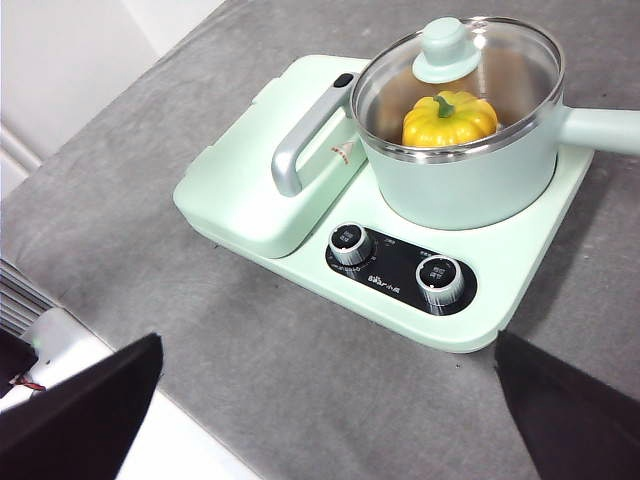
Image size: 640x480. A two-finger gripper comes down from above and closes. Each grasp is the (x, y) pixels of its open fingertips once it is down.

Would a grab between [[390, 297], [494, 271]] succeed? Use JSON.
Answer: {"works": true}

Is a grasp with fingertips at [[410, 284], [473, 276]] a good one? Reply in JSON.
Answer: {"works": true}

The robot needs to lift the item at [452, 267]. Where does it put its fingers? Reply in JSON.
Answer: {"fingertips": [[406, 291], [476, 275]]}

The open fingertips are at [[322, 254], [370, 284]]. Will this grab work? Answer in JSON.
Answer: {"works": false, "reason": "slips"}

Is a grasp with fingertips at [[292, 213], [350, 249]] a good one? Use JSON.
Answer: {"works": false, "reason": "finger_hits_object"}

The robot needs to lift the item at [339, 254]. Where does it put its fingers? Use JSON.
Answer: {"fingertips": [[332, 268], [371, 229]]}

